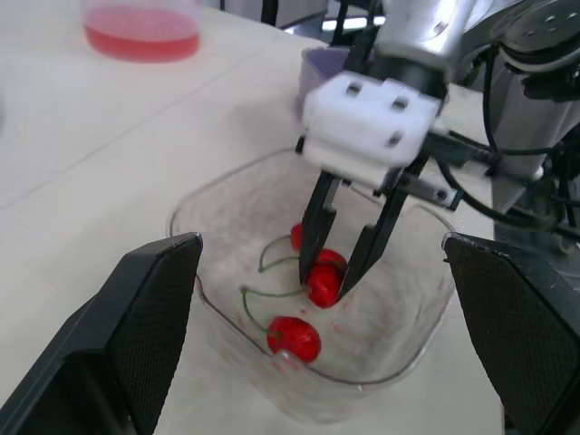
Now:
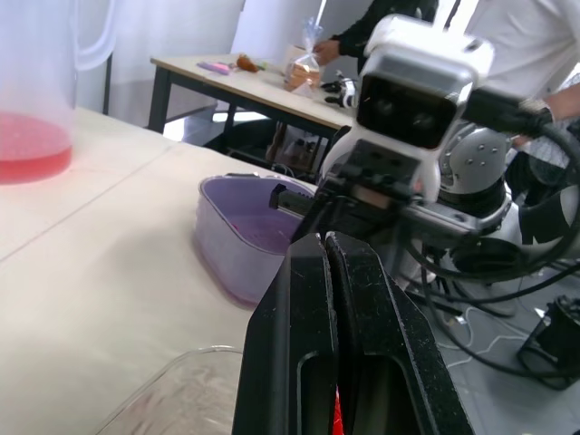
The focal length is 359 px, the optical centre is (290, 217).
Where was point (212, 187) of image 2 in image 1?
[313, 54]
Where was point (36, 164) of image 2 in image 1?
[174, 46]
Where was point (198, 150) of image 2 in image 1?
[303, 40]
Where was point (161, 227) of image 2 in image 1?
[271, 96]
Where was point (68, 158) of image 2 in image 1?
[196, 43]
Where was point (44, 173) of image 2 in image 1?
[180, 54]
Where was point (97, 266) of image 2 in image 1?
[222, 120]
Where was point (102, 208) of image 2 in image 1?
[224, 82]
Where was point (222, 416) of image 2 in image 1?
hidden
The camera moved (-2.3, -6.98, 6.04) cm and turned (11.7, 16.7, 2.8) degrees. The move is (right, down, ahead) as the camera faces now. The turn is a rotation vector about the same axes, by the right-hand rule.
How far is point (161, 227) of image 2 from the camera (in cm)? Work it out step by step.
Match in image 1: (271, 96)
Lens distortion: small
Corrected for the turn = (271, 96) rotated by (-11.7, -16.7, -2.8) degrees = (160, 173)
Parallax in y = 173 - 227 = -54 px
Pixels from centre = 173 - 217 = -44 px
Depth = (focal length · move down - pixels from centre · move ahead) / parallax = (359 · (-6.98) - (-44) · 6.04) / (-54) = (-2505.82 - (-265.76)) / (-54) = -2240.06 / (-54) = 41.5 cm
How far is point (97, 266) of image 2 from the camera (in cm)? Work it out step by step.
Match in image 1: (222, 120)
Lens distortion: small
Corrected for the turn = (222, 120) rotated by (-11.7, -16.7, -2.8) degrees = (105, 196)
Parallax in y = 196 - 266 = -70 px
Pixels from centre = 196 - 217 = -21 px
Depth = (focal length · move down - pixels from centre · move ahead) / parallax = (359 · (-6.98) - (-21) · 6.04) / (-70) = (-2505.82 - (-126.84)) / (-70) = -2378.98 / (-70) = 34.0 cm
